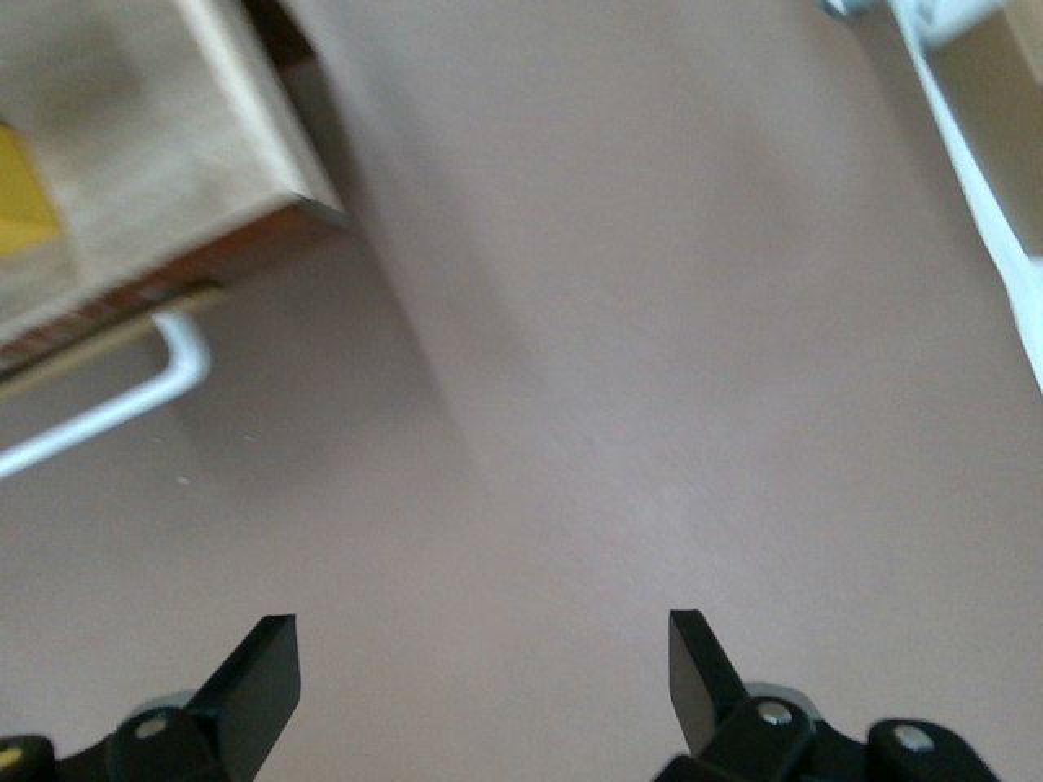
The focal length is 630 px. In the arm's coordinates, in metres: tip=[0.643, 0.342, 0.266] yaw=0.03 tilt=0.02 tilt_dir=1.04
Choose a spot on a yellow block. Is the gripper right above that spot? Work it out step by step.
Yellow block: pixel (26, 215)
Going straight down, the gripper lands at: (502, 441)
Error right in the picture ≈ -0.206 m
Error up in the picture ≈ 0.129 m
Picture right, in the arm's axes = (cos(yaw), sin(yaw)) = (cos(0.03), sin(0.03)) = (1.000, 0.030)
Picture up, in the arm's axes = (-sin(yaw), cos(yaw)) = (-0.030, 1.000)
Move = error right × picture right + error up × picture up = -0.206 × (1.000, 0.030) + 0.129 × (-0.030, 1.000) = (-0.210, 0.123) m
New position = tip + move = (0.643, 0.342) + (-0.210, 0.123) = (0.433, 0.465) m
Distance to move = √((-0.210)² + 0.123²) = 0.243 m
Lined up (within 0.02 m)? 0.243 ≥ 0.02, so no
